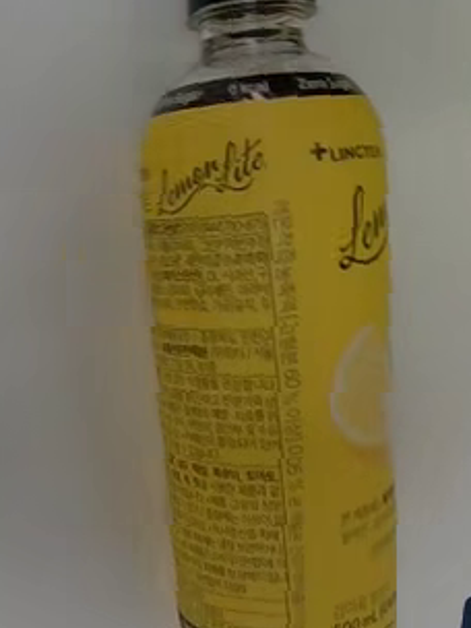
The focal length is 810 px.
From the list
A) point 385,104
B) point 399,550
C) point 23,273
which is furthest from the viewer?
point 399,550

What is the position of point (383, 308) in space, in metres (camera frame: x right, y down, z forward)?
(0.036, -0.001, 0.206)

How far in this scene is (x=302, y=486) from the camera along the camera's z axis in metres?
0.198

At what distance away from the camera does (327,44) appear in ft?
0.845

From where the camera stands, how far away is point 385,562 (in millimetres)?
215

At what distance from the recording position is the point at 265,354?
19.2 centimetres

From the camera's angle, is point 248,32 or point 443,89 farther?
point 443,89

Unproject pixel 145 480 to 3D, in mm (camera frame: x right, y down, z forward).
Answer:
(-28, 52, 248)

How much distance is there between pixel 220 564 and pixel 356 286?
0.079m

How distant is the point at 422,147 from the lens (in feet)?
0.911

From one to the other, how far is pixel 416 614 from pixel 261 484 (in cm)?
14.1

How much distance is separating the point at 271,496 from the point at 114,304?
0.076 meters

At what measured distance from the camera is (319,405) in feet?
0.642

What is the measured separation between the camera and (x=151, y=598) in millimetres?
254

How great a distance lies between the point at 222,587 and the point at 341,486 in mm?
42

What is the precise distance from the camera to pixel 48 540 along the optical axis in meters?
0.236

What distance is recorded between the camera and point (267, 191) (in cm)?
18.6

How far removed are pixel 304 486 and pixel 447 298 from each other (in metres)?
0.117

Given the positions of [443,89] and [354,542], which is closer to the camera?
[354,542]

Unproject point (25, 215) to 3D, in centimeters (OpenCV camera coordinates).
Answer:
(-5.8, -2.7, 22.3)

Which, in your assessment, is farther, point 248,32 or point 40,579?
point 40,579

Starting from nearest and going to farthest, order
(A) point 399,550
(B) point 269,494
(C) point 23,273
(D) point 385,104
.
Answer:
(B) point 269,494 < (C) point 23,273 < (D) point 385,104 < (A) point 399,550

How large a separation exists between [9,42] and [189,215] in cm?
7.3
